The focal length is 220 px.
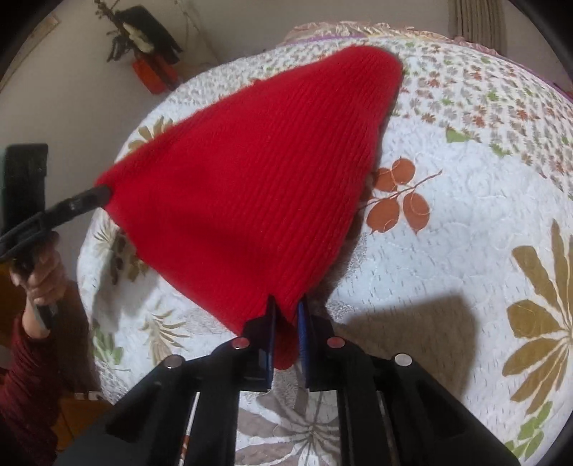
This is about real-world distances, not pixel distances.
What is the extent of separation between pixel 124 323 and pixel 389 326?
11.70 inches

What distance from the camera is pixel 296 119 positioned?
0.388 ft

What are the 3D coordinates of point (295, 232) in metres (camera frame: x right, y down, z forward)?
(0.005, -0.007, 0.117)

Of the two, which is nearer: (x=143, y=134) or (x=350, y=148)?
(x=350, y=148)

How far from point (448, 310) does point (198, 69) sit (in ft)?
8.397

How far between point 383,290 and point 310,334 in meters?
0.067

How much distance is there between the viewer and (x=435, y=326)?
103 mm

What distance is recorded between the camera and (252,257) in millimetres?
125

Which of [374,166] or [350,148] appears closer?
[350,148]

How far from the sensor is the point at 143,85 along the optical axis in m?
1.219

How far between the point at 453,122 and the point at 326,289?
6.88 inches

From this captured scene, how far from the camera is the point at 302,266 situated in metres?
0.118

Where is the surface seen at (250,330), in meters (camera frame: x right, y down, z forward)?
(-0.016, 0.037, 0.089)

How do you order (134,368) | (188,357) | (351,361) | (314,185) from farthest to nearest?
(134,368) → (188,357) → (314,185) → (351,361)

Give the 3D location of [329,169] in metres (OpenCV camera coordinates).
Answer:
(0.024, -0.042, 0.118)

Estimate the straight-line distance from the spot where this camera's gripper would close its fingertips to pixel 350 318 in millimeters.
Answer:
41

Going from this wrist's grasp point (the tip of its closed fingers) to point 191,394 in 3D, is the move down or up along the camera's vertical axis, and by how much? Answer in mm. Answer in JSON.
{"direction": "down", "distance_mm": 18}

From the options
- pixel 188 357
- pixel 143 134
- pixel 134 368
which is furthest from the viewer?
pixel 143 134

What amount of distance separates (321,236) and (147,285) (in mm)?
203

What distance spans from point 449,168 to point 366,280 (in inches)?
4.10

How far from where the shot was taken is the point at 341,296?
0.448ft

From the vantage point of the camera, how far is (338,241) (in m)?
0.128

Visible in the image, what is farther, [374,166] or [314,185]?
[374,166]

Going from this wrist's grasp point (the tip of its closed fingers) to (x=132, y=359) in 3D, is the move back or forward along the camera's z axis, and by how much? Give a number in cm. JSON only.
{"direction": "forward", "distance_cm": 7.7}

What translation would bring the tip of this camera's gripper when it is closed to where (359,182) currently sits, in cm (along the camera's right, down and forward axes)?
(4.5, -7.6, 0.2)

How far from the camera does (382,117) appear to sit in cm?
14.6

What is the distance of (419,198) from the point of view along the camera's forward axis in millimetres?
131
